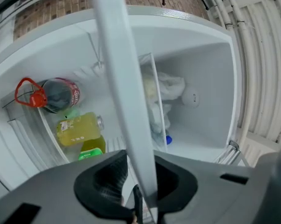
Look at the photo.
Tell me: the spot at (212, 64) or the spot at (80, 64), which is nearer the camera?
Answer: The spot at (80, 64)
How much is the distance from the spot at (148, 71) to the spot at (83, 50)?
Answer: 380mm
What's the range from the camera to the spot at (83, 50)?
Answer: 143mm
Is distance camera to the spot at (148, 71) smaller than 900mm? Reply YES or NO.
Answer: YES
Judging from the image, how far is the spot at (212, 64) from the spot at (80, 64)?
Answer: 441mm
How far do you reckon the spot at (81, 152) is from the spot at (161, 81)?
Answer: 490mm
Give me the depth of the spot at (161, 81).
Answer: 428mm
